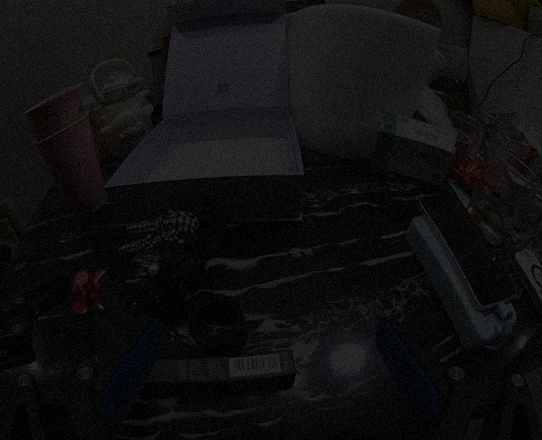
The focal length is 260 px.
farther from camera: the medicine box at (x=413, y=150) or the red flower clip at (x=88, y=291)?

The medicine box is farther.

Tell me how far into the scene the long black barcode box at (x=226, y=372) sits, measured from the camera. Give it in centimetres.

14 cm, roughly.

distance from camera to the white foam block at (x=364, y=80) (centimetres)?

Looks like 31 cm.

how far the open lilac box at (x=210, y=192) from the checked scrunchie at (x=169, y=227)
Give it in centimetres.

~6 cm

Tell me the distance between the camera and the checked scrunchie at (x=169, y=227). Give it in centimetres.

Estimated at 22 cm.

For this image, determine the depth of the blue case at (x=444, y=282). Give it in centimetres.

Looks like 19 cm.

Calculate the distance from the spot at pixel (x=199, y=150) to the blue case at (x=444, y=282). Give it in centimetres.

Looks like 40 cm.

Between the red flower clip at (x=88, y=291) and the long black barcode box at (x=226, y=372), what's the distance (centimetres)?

I get 16 cm.

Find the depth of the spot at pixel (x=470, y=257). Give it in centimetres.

Depth: 19 cm.

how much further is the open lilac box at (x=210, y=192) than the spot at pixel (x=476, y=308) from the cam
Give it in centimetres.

Estimated 10 cm.

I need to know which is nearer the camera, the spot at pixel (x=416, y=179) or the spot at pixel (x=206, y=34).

The spot at pixel (x=416, y=179) is closest.

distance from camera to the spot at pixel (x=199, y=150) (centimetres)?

Roughly 41 cm.

